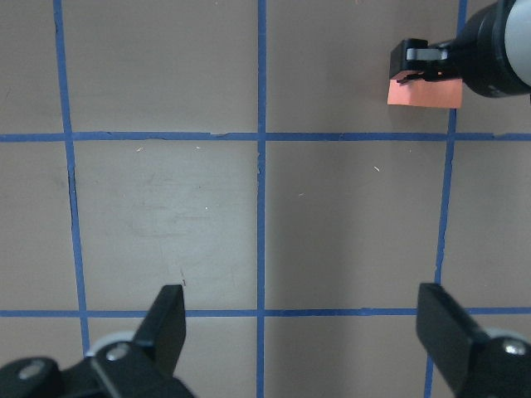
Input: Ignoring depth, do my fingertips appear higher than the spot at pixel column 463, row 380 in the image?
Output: yes
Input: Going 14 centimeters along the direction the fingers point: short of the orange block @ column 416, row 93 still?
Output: yes
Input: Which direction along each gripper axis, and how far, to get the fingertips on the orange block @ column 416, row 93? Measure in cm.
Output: right 15 centimeters, up 10 centimeters and forward 31 centimeters
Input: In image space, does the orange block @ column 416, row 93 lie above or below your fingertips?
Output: above
